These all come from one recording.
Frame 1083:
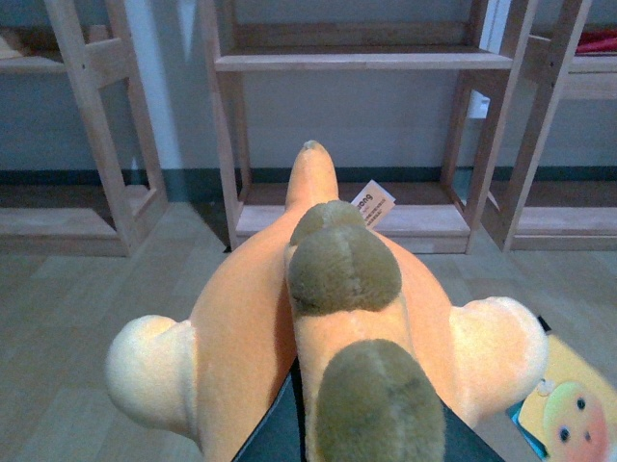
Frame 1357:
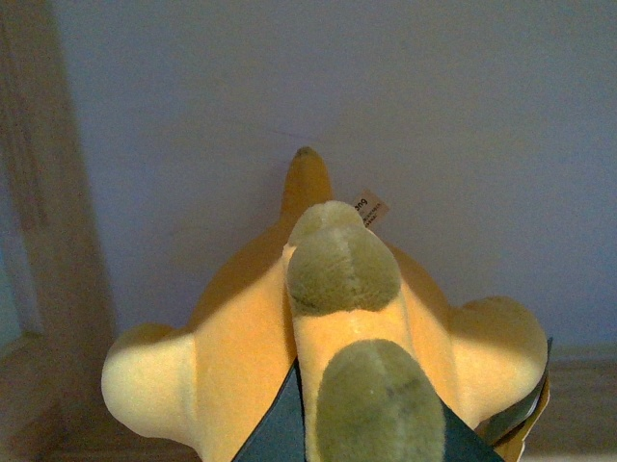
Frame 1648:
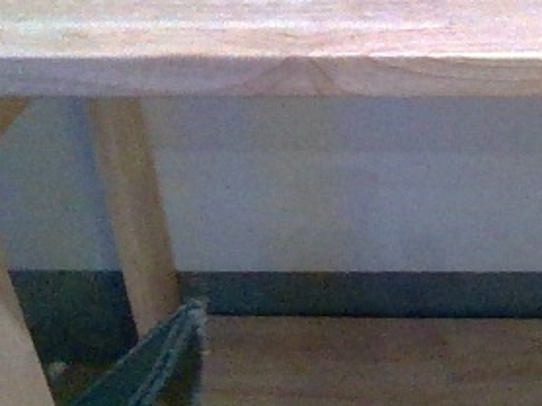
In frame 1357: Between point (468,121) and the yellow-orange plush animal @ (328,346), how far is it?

I'd say 9.9 inches.

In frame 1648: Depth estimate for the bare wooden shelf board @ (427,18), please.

Looks like 11.4 inches.

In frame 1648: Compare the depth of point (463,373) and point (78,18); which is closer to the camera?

It's point (78,18).

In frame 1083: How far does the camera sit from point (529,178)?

38.1 inches, roughly.

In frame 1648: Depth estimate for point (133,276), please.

27.2 inches or so.

